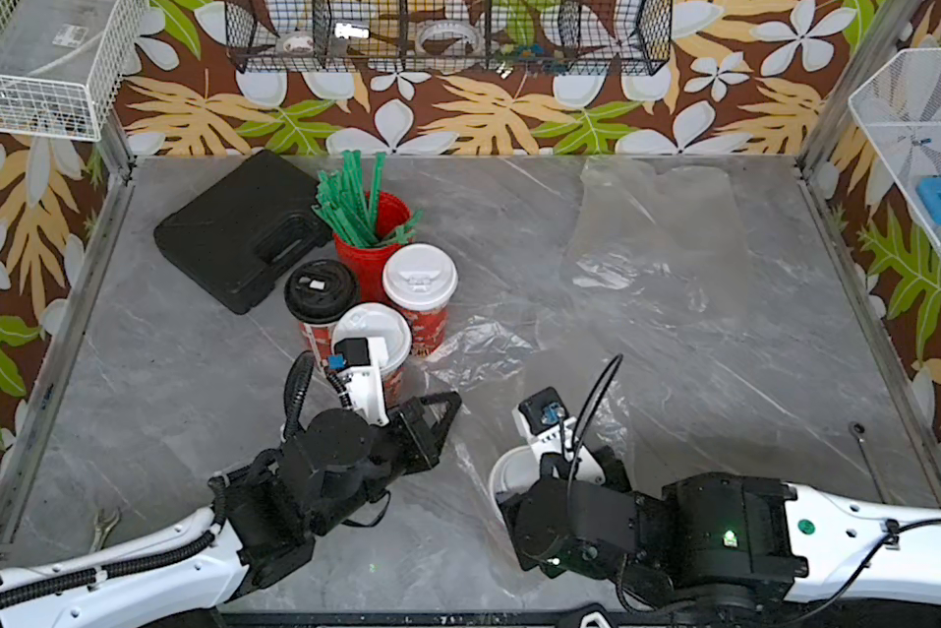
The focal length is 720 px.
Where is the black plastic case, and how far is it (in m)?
(234, 238), 1.060 m
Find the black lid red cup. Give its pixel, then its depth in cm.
(319, 291), 84.8 cm
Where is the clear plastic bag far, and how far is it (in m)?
(645, 236), 1.086 m
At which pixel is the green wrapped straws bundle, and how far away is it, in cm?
(344, 201), 94.9 cm
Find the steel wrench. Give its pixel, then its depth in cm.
(103, 530), 86.8 cm
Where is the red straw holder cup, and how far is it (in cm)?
(390, 212), 99.3 cm
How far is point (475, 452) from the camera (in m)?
0.743
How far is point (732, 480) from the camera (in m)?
0.488
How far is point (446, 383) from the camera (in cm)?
77.1
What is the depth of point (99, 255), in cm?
115.0
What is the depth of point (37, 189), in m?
1.020
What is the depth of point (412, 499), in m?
0.877
